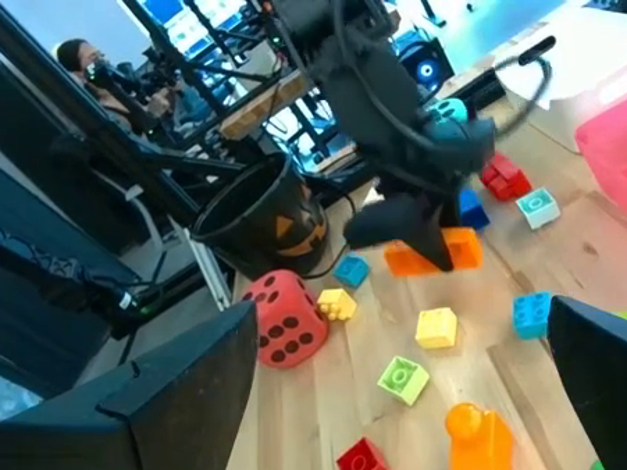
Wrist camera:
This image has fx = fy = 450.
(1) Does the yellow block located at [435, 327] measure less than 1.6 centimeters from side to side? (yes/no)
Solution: No
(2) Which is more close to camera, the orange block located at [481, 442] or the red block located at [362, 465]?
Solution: orange block
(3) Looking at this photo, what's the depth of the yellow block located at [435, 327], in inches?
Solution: 17
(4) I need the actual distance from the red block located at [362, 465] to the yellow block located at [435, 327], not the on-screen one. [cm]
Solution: 13
